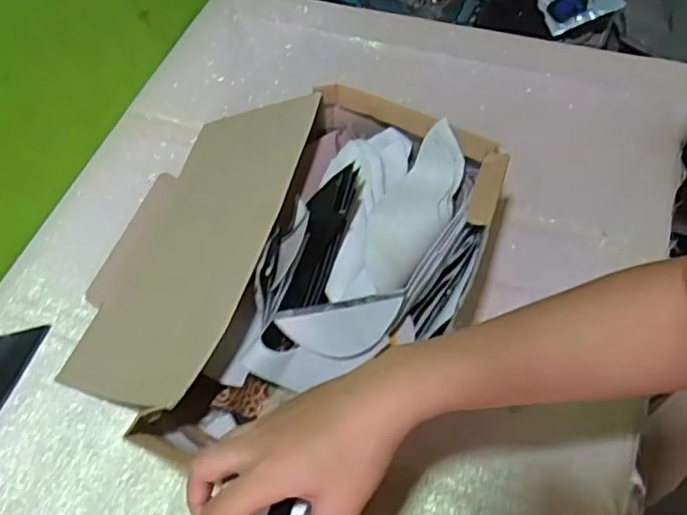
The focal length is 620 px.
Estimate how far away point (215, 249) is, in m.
0.499
